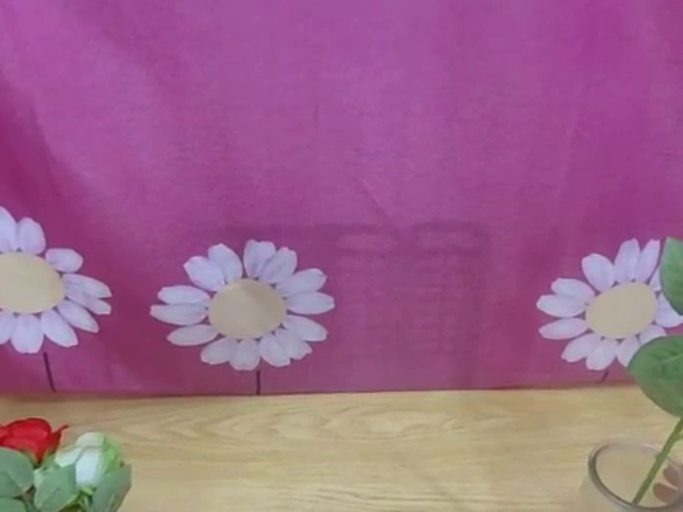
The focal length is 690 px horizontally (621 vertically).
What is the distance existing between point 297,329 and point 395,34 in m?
0.36

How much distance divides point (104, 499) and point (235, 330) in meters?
0.21

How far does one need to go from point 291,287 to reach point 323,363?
0.13 m

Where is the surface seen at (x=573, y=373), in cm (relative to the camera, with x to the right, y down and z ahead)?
(27.1, 15.2, 79.2)

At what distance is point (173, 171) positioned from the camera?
62.2cm

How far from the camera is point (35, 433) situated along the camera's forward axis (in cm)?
70.0

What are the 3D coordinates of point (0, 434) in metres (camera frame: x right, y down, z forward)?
(-0.330, 0.193, 0.681)

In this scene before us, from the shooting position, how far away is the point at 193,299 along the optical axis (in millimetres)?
696

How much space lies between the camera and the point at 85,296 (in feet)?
2.31

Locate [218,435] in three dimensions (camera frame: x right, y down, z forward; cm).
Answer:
(-13.3, 21.7, 75.6)

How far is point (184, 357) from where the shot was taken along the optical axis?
30.13 inches

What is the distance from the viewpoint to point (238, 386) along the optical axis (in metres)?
0.79

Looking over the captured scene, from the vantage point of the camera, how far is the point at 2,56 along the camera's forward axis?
519 mm

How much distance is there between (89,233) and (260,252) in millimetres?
159

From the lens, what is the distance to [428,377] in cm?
80.0

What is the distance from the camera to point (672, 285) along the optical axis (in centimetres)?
43.1

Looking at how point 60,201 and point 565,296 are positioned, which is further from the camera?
point 565,296

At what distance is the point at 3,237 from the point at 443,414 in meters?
0.50

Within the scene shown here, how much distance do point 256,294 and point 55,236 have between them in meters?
0.20
